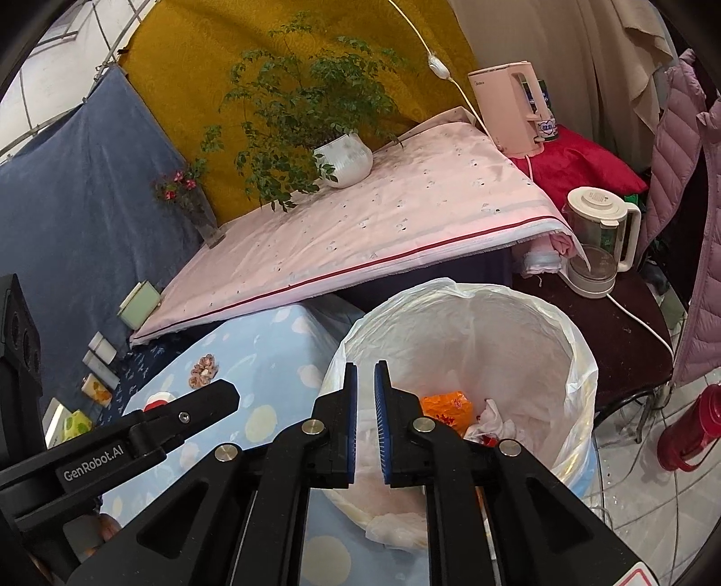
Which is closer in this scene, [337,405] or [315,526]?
[337,405]

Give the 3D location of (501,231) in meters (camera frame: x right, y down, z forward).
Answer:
(0.168, -0.087, 0.301)

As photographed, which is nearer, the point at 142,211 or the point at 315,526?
the point at 315,526

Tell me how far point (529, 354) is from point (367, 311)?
429 mm

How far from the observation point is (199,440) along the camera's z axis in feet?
1.028

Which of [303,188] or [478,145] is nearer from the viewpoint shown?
[478,145]

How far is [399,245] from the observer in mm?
363

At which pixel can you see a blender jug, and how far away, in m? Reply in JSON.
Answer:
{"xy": [597, 241], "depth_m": 0.422}

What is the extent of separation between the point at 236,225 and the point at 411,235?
107.8 centimetres

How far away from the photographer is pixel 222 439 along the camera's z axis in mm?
298

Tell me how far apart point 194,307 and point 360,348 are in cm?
50.3

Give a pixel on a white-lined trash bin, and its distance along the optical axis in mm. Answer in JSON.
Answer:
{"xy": [577, 343], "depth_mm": 170}

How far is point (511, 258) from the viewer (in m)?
0.492

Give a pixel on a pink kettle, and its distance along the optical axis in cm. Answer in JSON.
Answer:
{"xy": [509, 113], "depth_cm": 47.4}

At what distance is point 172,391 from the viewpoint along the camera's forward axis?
0.445 meters

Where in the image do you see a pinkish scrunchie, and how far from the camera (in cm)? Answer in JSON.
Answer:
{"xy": [203, 371], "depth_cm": 43.9}

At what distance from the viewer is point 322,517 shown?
0.181m

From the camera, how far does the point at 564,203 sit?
0.480 meters

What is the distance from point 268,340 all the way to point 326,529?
29.6 cm

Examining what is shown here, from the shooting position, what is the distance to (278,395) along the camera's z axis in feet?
1.027

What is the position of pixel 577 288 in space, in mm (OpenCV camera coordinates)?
(475, -33, 485)

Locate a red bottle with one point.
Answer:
(694,428)
